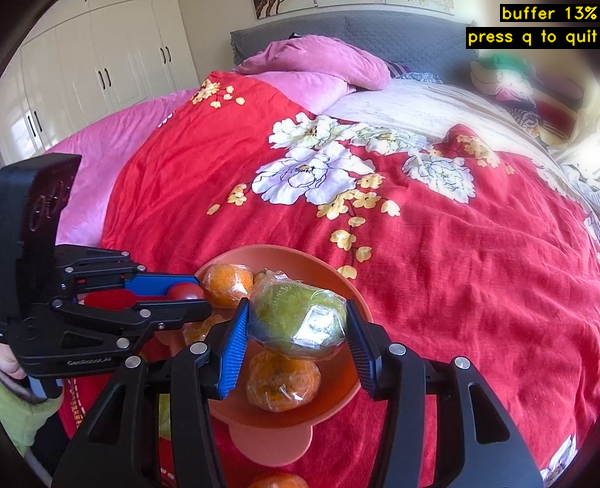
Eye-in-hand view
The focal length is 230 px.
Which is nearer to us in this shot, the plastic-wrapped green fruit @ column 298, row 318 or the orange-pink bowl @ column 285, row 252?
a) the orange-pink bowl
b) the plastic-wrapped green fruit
b)
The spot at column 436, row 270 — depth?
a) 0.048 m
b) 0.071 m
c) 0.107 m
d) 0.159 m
d)
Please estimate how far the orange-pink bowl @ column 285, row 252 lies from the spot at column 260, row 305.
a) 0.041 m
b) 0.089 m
b)
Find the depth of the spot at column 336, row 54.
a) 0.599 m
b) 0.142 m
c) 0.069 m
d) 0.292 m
a)
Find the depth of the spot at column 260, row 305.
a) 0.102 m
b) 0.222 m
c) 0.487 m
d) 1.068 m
a)
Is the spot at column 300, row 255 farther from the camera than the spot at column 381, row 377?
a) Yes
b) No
a)
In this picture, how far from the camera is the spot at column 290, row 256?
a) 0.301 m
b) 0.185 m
b)
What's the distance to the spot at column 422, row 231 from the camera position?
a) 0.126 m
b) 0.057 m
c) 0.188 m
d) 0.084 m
c)
